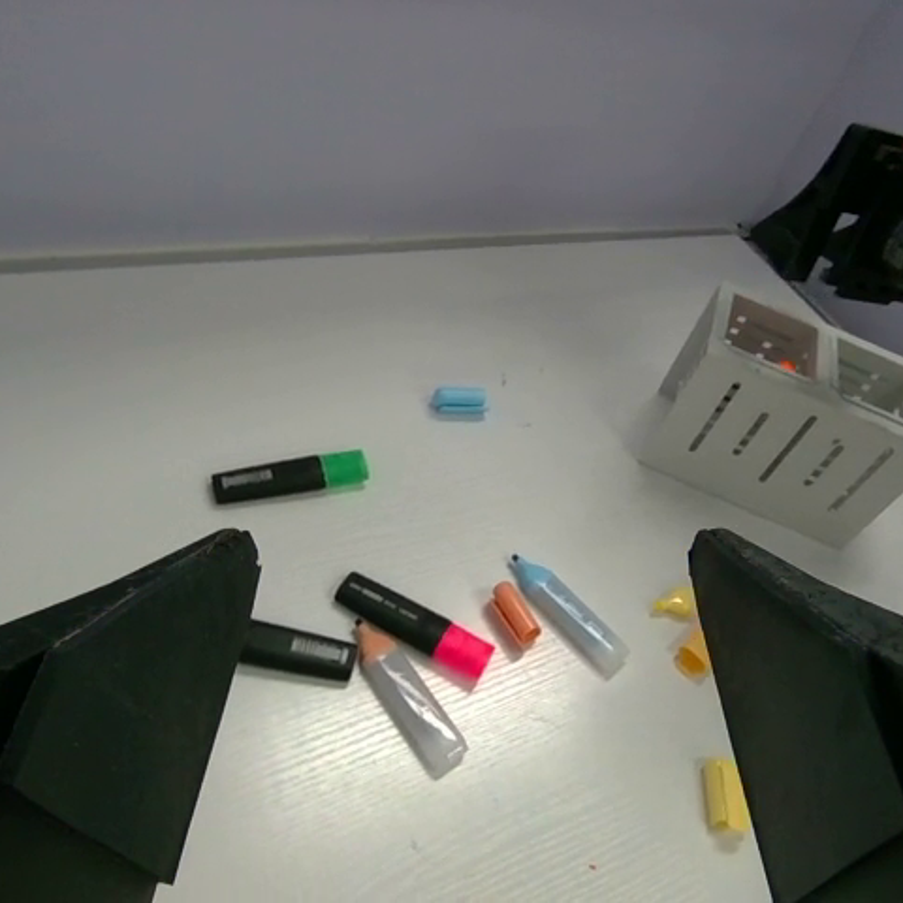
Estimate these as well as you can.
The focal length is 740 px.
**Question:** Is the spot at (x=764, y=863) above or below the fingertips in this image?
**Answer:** below

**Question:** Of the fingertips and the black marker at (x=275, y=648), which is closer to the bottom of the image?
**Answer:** the black marker at (x=275, y=648)

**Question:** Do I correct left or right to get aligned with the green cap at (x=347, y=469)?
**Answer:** left

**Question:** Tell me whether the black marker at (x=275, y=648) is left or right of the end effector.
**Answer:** left

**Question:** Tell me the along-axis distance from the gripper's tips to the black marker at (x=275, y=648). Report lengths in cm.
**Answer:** 9.9

